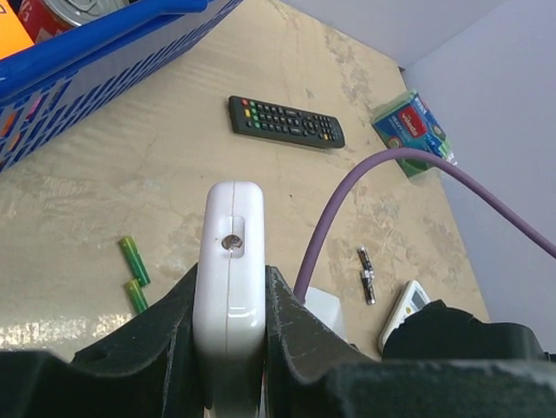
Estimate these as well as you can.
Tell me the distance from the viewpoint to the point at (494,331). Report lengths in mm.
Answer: 197 mm.
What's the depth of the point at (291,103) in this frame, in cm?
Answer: 58.5 cm.
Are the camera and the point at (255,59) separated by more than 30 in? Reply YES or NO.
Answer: NO.
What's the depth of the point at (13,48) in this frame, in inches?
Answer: 7.6 in.
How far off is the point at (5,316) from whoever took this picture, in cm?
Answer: 27.0 cm.
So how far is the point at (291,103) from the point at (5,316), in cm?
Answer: 43.3 cm.
